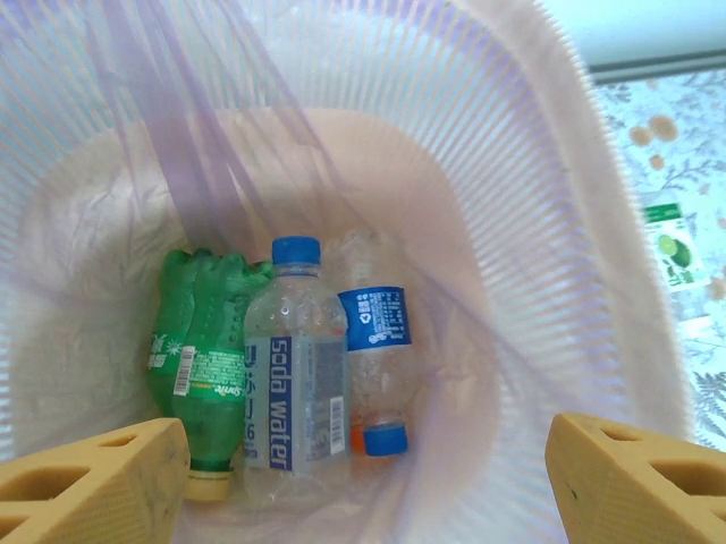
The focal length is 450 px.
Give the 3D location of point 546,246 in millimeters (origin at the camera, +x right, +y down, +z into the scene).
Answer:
(73, -10, 174)

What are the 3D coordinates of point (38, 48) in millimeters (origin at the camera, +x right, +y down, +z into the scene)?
(-123, -86, 171)

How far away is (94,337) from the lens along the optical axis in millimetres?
274

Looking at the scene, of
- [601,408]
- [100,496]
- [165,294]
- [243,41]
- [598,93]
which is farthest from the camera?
[598,93]

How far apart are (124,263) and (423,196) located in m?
0.213

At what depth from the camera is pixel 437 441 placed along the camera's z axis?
251mm

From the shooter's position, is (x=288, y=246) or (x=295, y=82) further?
(x=288, y=246)

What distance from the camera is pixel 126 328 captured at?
324 millimetres

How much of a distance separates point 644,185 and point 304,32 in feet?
1.631

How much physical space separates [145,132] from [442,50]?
0.155m

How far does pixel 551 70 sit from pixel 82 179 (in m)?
0.227

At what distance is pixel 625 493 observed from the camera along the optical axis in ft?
0.220

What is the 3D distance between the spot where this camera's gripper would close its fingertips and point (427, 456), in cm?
17.7

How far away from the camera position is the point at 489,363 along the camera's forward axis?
0.218 m

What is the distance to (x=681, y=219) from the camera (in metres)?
0.526

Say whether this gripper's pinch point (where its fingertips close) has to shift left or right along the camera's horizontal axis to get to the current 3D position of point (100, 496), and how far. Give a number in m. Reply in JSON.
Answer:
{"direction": "left", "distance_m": 0.040}

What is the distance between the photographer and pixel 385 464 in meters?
0.290

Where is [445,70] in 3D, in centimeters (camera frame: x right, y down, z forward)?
(3.9, -8.9, 19.7)

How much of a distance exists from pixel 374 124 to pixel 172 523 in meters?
0.210

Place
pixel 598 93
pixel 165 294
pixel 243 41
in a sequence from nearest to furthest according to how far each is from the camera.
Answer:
pixel 243 41
pixel 165 294
pixel 598 93

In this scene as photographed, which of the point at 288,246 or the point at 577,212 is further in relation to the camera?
the point at 288,246

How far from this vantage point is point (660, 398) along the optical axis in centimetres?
13.2

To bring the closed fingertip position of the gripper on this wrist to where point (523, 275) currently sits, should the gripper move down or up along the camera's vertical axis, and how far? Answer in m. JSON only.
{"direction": "up", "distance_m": 0.033}

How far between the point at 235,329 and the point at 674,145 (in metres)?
0.582

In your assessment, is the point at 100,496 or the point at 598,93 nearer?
the point at 100,496

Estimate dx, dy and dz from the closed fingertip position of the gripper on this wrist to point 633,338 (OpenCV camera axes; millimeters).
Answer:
(85, -14, 47)

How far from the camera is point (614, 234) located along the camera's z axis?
5.84 inches
